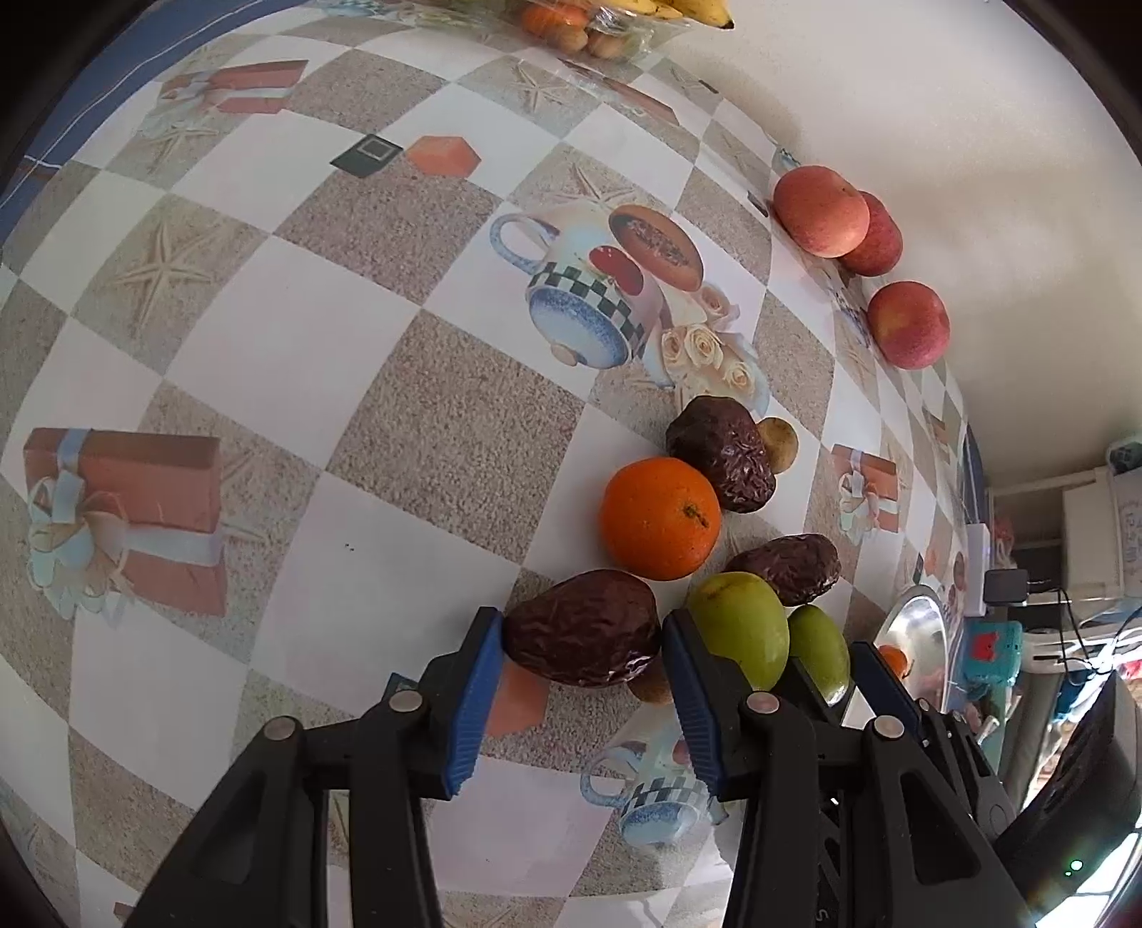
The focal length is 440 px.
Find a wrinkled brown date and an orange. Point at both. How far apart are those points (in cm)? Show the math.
Wrinkled brown date: at (592, 629), depth: about 11.1 cm
Orange: at (660, 517), depth: about 12.4 cm
Gap in the image plane: about 3.5 cm
Depth gap = 12.4 - 11.1 = 1.3 cm
Straight-line distance = sqrt(gap in the image plane^2 + depth gap^2) = sqrt(3.5^2 + 1.3^2) = 3.7 cm
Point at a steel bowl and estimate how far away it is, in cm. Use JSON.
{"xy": [913, 626], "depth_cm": 24.6}
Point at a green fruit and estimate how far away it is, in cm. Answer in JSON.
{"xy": [739, 613], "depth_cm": 13.2}
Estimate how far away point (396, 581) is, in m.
0.115
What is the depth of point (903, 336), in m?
0.258
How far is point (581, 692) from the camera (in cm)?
13.7
